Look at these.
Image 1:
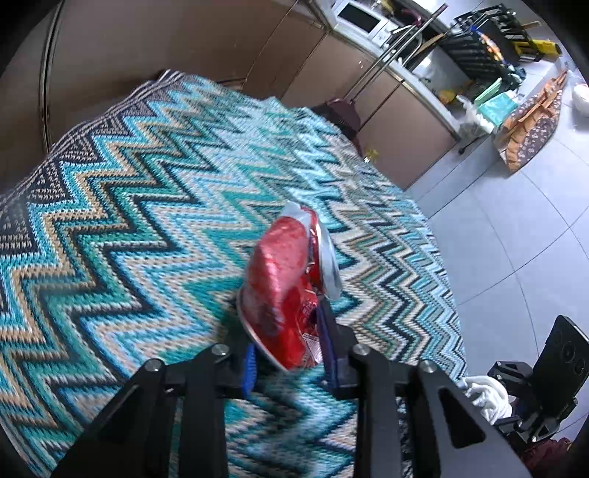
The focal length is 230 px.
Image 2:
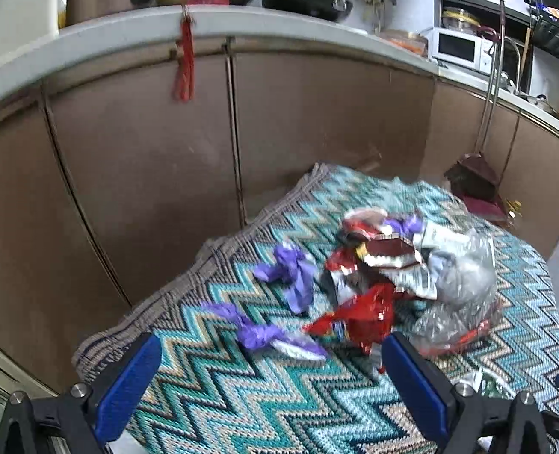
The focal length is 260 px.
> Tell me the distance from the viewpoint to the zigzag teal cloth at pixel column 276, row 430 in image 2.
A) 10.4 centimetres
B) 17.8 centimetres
B
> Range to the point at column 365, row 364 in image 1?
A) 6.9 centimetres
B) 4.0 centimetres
A
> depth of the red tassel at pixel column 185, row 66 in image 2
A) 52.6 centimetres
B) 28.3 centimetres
B
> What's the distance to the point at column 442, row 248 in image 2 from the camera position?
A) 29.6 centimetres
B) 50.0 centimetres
A
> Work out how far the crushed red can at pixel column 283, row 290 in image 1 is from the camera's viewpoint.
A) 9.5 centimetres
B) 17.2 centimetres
A
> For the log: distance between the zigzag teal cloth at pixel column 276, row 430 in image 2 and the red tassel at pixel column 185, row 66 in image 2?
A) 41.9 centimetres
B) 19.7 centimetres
A
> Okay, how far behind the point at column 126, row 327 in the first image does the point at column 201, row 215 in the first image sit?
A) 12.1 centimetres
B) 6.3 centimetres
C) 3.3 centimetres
B
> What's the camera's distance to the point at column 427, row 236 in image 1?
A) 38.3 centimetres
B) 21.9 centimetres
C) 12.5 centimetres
A
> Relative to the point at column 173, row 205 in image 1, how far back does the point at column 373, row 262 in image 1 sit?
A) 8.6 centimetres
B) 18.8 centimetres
A
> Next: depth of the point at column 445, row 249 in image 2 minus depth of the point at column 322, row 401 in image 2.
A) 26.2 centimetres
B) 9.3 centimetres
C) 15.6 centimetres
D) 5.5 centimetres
B
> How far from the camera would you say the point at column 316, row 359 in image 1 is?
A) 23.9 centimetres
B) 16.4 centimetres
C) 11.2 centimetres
C
